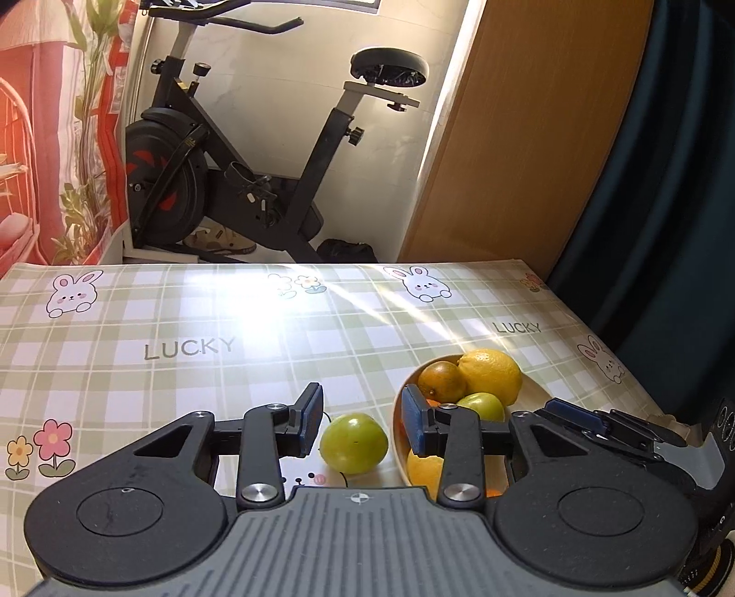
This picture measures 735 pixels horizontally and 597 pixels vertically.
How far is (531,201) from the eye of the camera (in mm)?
556

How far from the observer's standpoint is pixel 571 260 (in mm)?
588

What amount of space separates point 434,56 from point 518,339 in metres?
0.985

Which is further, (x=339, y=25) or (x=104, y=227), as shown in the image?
(x=339, y=25)

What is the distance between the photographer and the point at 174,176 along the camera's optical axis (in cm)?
90.3

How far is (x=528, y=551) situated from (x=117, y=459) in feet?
0.288

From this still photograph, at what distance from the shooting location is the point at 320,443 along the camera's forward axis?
229 mm

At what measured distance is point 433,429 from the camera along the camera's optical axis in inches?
3.93

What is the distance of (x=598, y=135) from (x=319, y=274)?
549 mm

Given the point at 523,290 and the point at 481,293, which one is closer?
the point at 481,293

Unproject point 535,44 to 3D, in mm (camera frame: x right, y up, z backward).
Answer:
(288, 437, -380)

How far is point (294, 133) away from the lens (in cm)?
110.9

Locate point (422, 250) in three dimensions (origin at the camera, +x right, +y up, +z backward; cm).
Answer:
(12.3, 11.6, -65.9)

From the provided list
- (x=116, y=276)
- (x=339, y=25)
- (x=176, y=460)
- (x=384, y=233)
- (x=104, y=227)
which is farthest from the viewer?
(x=384, y=233)

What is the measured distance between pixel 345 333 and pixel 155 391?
19.5cm

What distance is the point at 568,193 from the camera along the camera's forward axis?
1.736 feet

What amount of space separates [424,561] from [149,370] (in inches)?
11.38

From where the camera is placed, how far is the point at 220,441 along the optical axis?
0.089 metres

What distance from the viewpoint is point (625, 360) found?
0.457 m

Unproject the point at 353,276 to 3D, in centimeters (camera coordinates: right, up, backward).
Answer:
(-0.9, 4.4, -44.4)

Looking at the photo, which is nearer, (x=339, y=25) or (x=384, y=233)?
(x=339, y=25)

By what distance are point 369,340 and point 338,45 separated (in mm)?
1040

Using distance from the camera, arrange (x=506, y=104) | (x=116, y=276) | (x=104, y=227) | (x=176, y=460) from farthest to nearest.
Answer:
1. (x=104, y=227)
2. (x=506, y=104)
3. (x=116, y=276)
4. (x=176, y=460)
